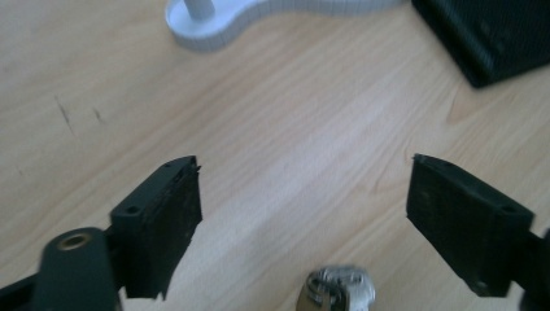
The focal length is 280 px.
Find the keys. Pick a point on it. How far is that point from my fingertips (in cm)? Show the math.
Where the fingertips would meet: at (299, 174), depth ≈ 11.4 cm
Keys: at (337, 292), depth ≈ 14.4 cm
Ahead = object depth − fingertip depth = 14.4 − 11.4 = 3.0 cm
Right of the fingertips ≈ 2.3 cm
Down from the fingertips ≈ 6.3 cm
Total distance = √(ahead² + right² + down²) = √(3.0² + 2.3² + 6.3²) = 7.3 cm
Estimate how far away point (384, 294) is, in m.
0.15
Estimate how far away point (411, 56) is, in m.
0.21
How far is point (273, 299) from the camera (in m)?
0.16
